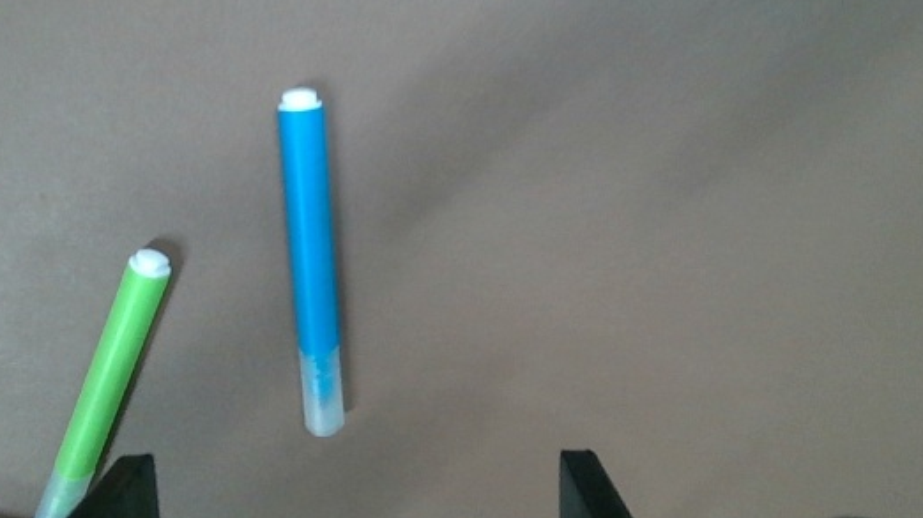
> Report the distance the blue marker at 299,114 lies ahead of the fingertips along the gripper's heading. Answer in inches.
3.0 inches.
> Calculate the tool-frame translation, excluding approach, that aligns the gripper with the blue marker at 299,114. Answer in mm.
23 millimeters left, 85 millimeters up.
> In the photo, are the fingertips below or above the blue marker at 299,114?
Below.
